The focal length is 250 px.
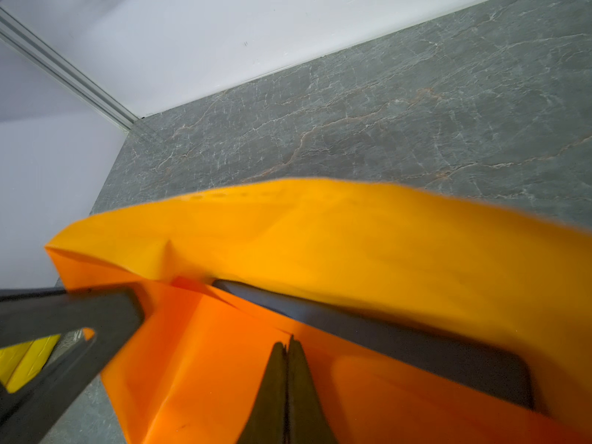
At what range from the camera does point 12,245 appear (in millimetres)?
432

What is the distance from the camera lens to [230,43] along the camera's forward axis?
40.5 cm

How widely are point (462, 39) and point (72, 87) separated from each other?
716mm

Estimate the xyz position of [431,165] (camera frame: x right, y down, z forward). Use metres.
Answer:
(0.127, -0.050, 0.238)

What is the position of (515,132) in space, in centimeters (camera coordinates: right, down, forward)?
(18.7, -7.2, 21.8)

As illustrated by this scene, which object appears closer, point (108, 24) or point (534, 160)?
point (534, 160)

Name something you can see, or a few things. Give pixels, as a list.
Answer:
- gift box [387,342]

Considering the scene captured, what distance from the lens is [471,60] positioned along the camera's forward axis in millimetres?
260

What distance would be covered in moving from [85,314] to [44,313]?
0.035 feet

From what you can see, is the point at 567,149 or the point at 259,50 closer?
the point at 567,149

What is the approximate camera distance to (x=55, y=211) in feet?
1.58

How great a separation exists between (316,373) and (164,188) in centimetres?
40.2

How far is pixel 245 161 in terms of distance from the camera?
13.99 inches

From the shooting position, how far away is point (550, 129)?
8.17 inches

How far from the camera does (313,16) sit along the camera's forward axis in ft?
1.14

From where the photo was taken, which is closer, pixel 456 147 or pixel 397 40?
pixel 456 147

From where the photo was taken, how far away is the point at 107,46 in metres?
0.45

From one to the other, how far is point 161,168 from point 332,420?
463mm
